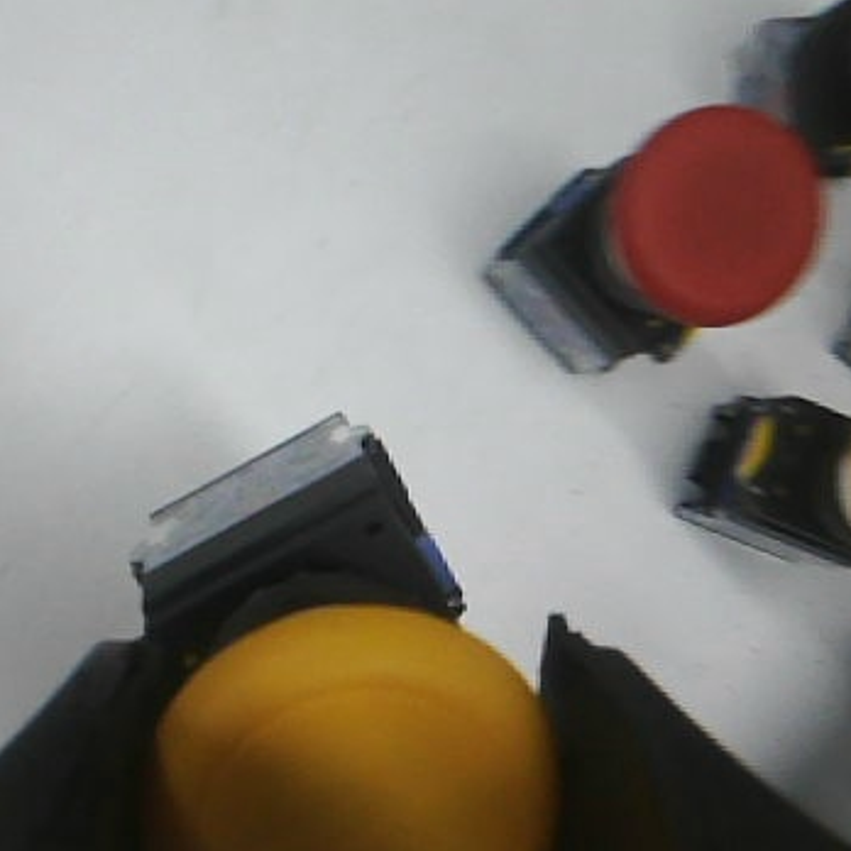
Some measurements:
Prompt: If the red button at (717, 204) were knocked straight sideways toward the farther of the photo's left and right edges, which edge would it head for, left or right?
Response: left

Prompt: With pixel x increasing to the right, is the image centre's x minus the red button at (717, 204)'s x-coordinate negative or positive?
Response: negative

